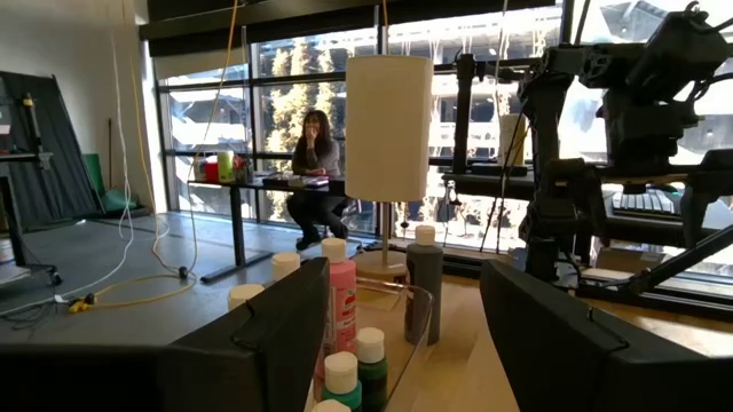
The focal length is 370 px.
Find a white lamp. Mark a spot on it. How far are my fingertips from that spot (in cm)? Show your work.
Where the fingertips would meet: pixel (404, 274), depth ≈ 11.0 cm
White lamp: pixel (387, 79), depth ≈ 60.7 cm
Ahead = object depth - fingertip depth = 60.7 - 11.0 = 49.7 cm
Right of the fingertips ≈ 1.9 cm
Down from the fingertips ≈ -23.3 cm
Distance = √(ahead² + right² + down²) = √(49.7² + 1.9² + (-23.3)²) = 54.9 cm
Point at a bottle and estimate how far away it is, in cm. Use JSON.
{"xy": [424, 252], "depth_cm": 48.4}
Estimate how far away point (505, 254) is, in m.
0.840
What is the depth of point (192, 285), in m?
2.686
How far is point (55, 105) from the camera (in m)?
3.845
